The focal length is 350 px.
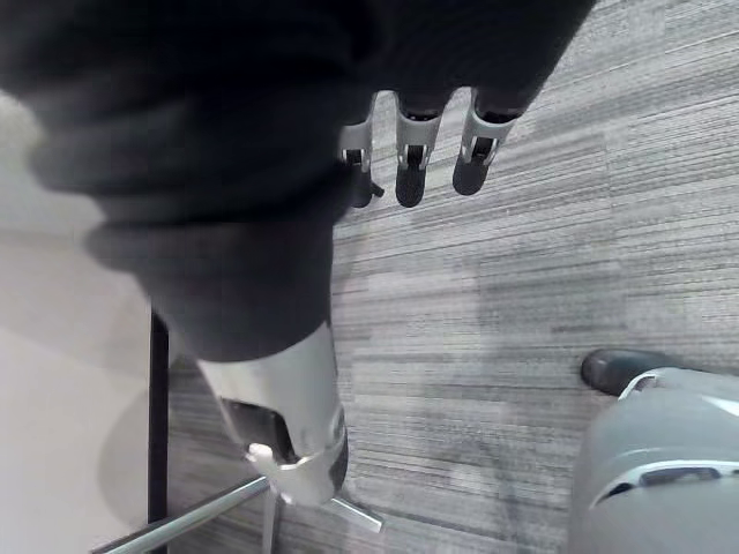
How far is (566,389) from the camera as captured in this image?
20.28 inches

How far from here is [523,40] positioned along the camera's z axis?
62 millimetres

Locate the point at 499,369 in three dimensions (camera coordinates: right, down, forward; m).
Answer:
(0.228, 0.130, 0.564)

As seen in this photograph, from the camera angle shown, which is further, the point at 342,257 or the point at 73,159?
the point at 342,257

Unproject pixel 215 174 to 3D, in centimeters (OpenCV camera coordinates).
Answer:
(-2.0, -1.6, 4.8)

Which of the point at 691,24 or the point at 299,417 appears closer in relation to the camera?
the point at 299,417

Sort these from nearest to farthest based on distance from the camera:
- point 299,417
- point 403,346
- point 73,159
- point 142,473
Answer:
point 73,159, point 299,417, point 403,346, point 142,473

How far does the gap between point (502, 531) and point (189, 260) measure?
2.164 ft

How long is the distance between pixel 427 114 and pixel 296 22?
0.100m

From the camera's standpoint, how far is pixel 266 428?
0.223ft

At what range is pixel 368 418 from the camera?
2.210 ft

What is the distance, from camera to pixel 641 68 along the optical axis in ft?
1.697

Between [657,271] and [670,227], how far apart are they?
0.208 feet

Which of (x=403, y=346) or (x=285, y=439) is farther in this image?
(x=403, y=346)

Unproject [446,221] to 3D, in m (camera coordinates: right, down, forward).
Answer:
(0.160, -0.127, 0.641)

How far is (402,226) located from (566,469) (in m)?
0.478

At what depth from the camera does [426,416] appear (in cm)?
61.6

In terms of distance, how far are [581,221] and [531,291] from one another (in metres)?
0.129

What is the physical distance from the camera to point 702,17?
483mm

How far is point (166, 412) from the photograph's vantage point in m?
1.002

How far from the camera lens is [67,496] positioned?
0.791 metres

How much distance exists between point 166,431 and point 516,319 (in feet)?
3.179

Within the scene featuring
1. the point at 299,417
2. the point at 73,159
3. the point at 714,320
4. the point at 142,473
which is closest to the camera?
the point at 73,159
